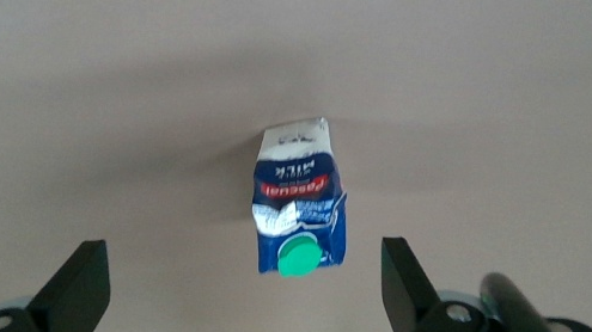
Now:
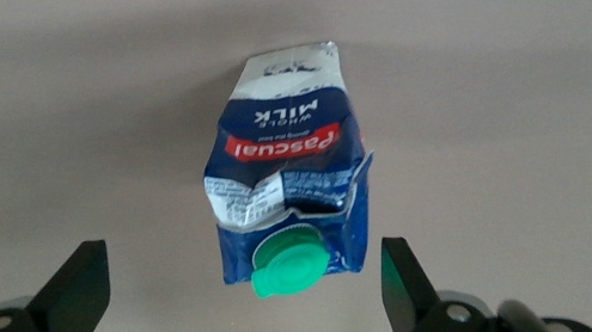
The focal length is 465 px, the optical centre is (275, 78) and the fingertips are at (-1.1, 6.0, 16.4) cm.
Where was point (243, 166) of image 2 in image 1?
[272, 199]
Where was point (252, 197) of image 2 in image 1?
[279, 215]
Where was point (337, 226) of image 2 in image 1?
[326, 234]
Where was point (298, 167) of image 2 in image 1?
[304, 198]
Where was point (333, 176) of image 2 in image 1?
[323, 203]
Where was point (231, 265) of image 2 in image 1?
[264, 258]
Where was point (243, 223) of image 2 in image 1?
[274, 231]
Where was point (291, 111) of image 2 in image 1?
[298, 167]
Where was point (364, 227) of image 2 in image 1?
[343, 238]
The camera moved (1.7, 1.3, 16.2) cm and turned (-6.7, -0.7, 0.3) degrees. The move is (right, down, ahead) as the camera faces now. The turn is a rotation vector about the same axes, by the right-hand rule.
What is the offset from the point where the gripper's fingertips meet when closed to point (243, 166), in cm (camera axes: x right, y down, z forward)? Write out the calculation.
Same point in image 1: (272, 199)
Lens distortion: small
With the camera's turn undone = (272, 199) rotated by (6.7, 0.7, -0.3) degrees = (278, 142)
Disparity in x = 278 - 243 = 35 px
Pixels from centre = 278 - 275 = 3 px
Depth = (focal length * move right - pixels from centre * move ahead) / disparity = (465 * 1.7 - 3 * 16.2) / 35 = (790.5 - 48.6) / 35 = 741.9 / 35 = 21.2 cm
Right of the camera = (x - centre x) * depth / focal length = (243 - 275) * 21.2 / 465 = -1.5 cm
Down from the camera = (y - centre y) * depth / focal length = (166 - 78) * 21.2 / 465 = 4.0 cm
From the fingertips = (right, down, depth) - fingertips = (-1.5, 4.0, 21.2) - (-1.1, 6.0, 16.4) = (-0.4, -2.0, 4.8) cm
If I closed now, would that point be between the fingertips? no
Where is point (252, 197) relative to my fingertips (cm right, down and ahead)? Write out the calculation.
Same point in image 1: (279, 215)
Lens distortion: small
With the camera's turn undone = (279, 215) rotated by (6.7, 0.7, -0.3) degrees = (285, 158)
Disparity in y = 158 - 197 = -39 px
Pixels from centre = 158 - 78 = 80 px
Depth = (focal length * move down - pixels from centre * move ahead) / disparity = (465 * 1.3 - 80 * 16.2) / (-39) = (604.5 - 1296) / (-39) = -691.5 / (-39) = 17.7 cm
Right of the camera = (x - centre x) * depth / focal length = (252 - 275) * 17.7 / 465 = -0.9 cm
Down from the camera = (y - centre y) * depth / focal length = (197 - 78) * 17.7 / 465 = 4.5 cm
From the fingertips = (right, down, depth) - fingertips = (-0.9, 4.5, 17.7) - (-1.1, 6.0, 16.4) = (0.2, -1.5, 1.3) cm
If I closed now, would that point be between the fingertips? no
